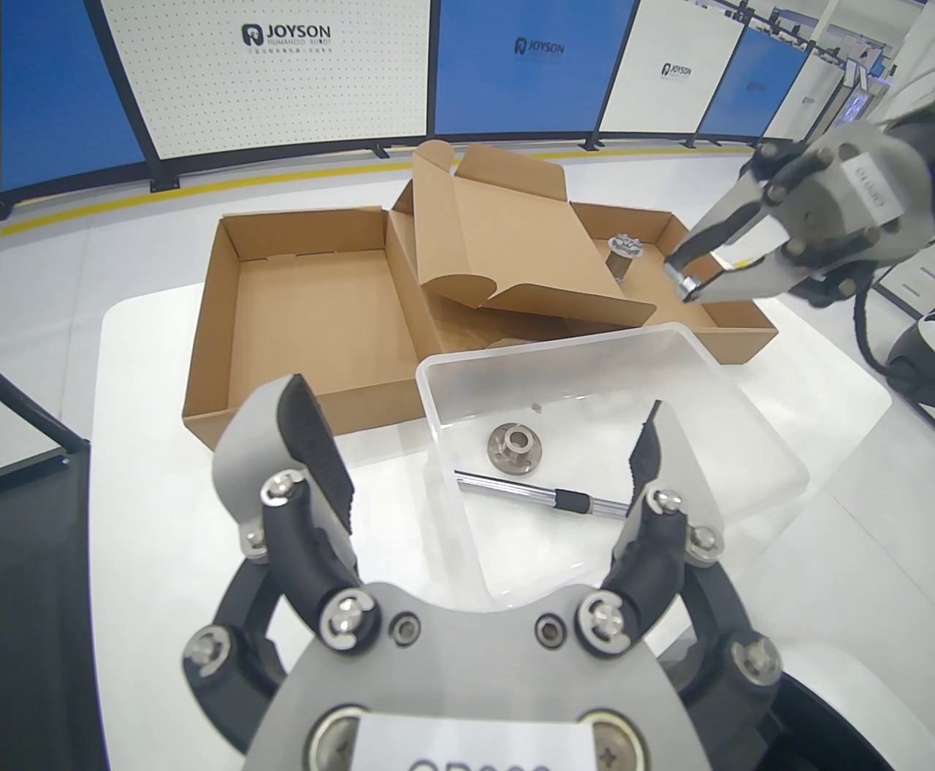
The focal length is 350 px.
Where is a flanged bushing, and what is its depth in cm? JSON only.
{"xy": [515, 445], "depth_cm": 36.2}
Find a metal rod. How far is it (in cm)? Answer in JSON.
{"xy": [540, 496], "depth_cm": 33.5}
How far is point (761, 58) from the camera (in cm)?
249.0
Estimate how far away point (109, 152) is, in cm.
137.1
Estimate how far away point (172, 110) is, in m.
1.384
